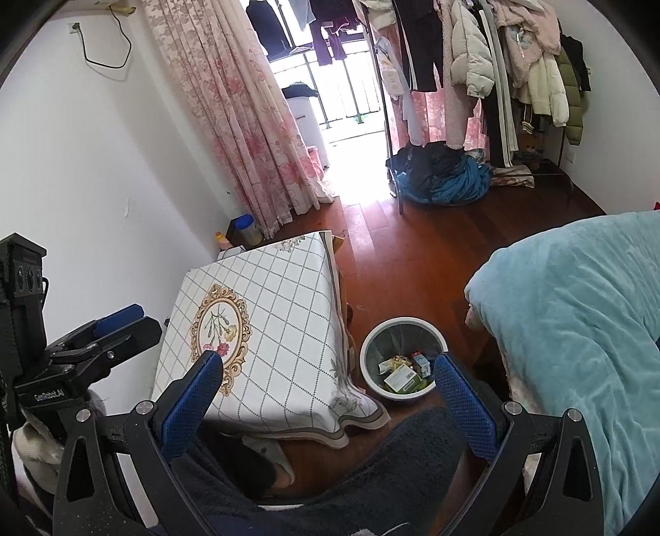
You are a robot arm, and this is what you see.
Can you tell if pixel (299, 181) is closer to the camera than pixel (439, 251)? Return a boolean. -> False
pixel (209, 447) further from lens than pixel (331, 226)
Return a boolean. -> False
I want the one farther from the camera, pixel (312, 264) or pixel (216, 238). -> Between pixel (216, 238) and pixel (312, 264), the one that lies farther from the camera is pixel (216, 238).
Depth of pixel (431, 91) from the viewer? -> The distance between the lens and pixel (431, 91) is 926 millimetres.
